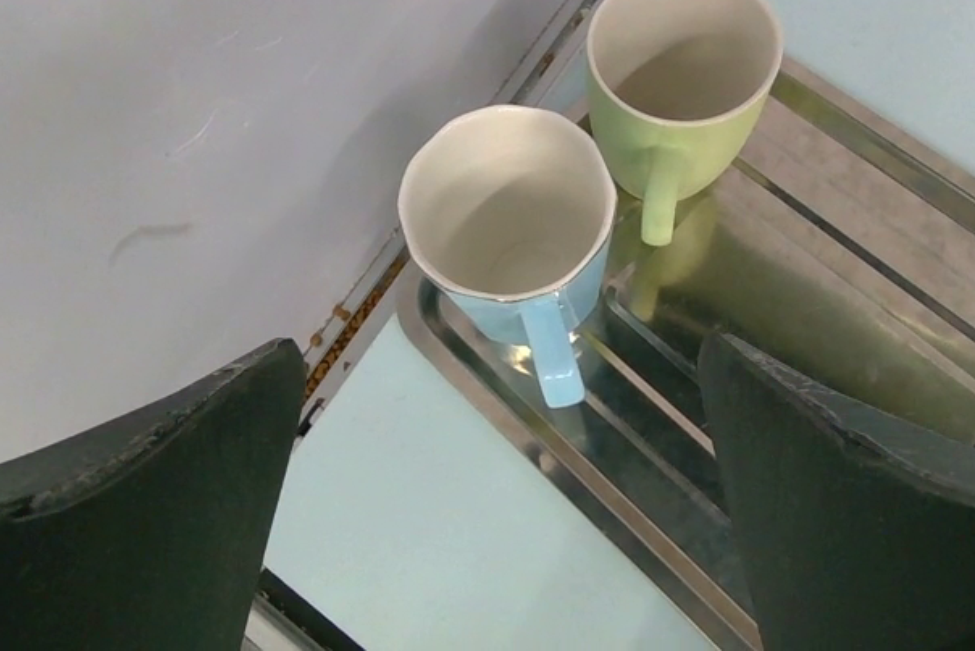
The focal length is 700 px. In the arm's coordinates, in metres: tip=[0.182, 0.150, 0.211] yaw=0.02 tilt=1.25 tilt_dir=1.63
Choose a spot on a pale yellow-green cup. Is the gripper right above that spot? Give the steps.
Pale yellow-green cup: at (683, 37)
Where the gripper would land: (558, 454)
Offset right in the picture ~ 0.071 m
Offset up in the picture ~ 0.186 m
Picture right, in the arm's axes = (cos(yaw), sin(yaw)) = (cos(0.02), sin(0.02)) = (1.000, 0.020)
Picture up, in the arm's axes = (-sin(yaw), cos(yaw)) = (-0.020, 1.000)
Move = offset right * picture right + offset up * picture up = 0.071 * (1.000, 0.020) + 0.186 * (-0.020, 1.000) = (0.067, 0.187) m
Target = tip + move = (0.182, 0.150) + (0.067, 0.187) = (0.249, 0.337) m
Distance to move = sqrt(0.067**2 + 0.187**2) = 0.199 m
Lined up (within 0.02 m)? 0.199 >= 0.02, so no
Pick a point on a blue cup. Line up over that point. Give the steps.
Blue cup: at (507, 186)
Where the gripper would land: (558, 454)
Offset right in the picture ~ -0.016 m
Offset up in the picture ~ 0.113 m
Picture right, in the arm's axes = (cos(yaw), sin(yaw)) = (cos(0.02), sin(0.02)) = (1.000, 0.020)
Picture up, in the arm's axes = (-sin(yaw), cos(yaw)) = (-0.020, 1.000)
Move = offset right * picture right + offset up * picture up = -0.016 * (1.000, 0.020) + 0.113 * (-0.020, 1.000) = (-0.018, 0.113) m
Target = tip + move = (0.182, 0.150) + (-0.018, 0.113) = (0.164, 0.263) m
Distance to move = sqrt((-0.018)**2 + 0.113**2) = 0.114 m
Lined up to begin with (within 0.02 m)? 0.114 >= 0.02, so no
